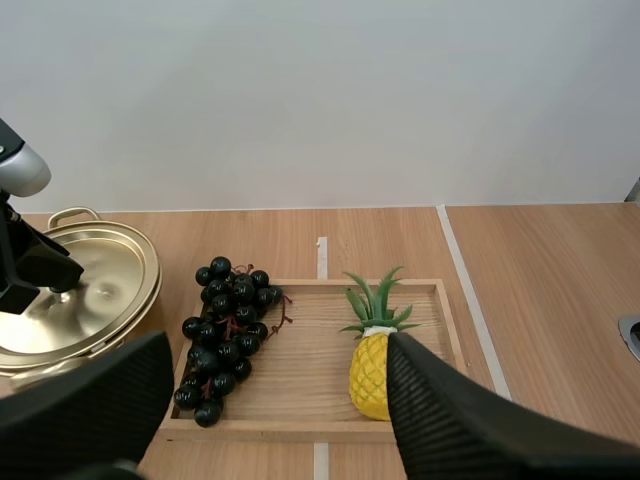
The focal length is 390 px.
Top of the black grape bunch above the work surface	2.5 in
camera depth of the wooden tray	13.7 in
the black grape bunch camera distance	14.4 in
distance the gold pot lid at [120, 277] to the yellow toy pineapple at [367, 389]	9.9 in
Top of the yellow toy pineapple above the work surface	2.7 in
